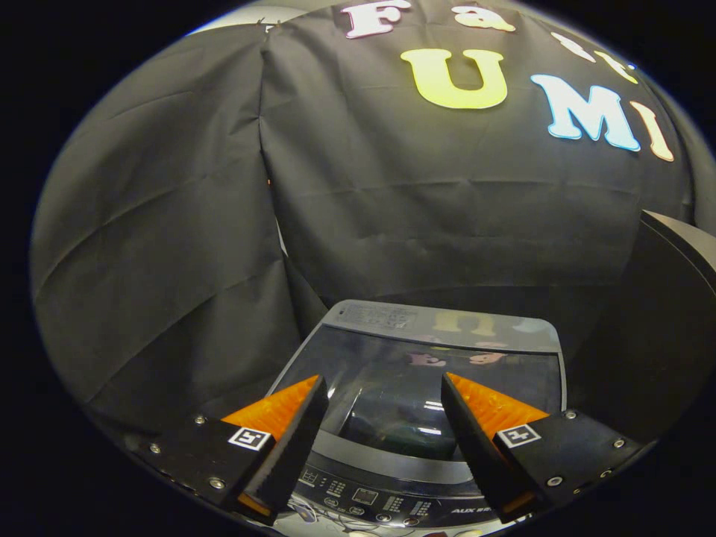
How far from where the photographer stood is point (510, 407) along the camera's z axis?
81 millimetres

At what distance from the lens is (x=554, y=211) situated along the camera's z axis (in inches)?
15.34

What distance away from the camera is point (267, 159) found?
1.674ft

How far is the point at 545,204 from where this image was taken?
392 mm

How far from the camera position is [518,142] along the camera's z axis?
35.1 cm

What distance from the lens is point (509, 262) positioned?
0.490 meters

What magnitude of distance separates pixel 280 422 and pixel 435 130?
21.84 inches

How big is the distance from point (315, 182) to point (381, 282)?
0.329 metres

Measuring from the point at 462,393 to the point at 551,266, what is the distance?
1.765 ft

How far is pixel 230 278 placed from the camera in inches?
20.90

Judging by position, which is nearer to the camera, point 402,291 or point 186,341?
point 186,341

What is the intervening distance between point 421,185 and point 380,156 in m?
0.118

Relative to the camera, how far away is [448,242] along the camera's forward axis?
534mm

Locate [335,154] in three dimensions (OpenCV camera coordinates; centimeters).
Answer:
(-5.8, -29.8, 50.0)

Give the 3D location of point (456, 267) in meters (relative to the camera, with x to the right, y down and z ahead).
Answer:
(0.236, -0.005, 0.554)

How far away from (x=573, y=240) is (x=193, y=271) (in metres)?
0.873

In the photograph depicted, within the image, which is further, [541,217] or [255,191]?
[255,191]

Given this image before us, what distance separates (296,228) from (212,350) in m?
0.405

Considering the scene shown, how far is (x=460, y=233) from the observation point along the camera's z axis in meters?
0.513

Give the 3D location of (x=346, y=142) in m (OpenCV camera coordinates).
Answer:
(-0.035, -0.324, 0.484)
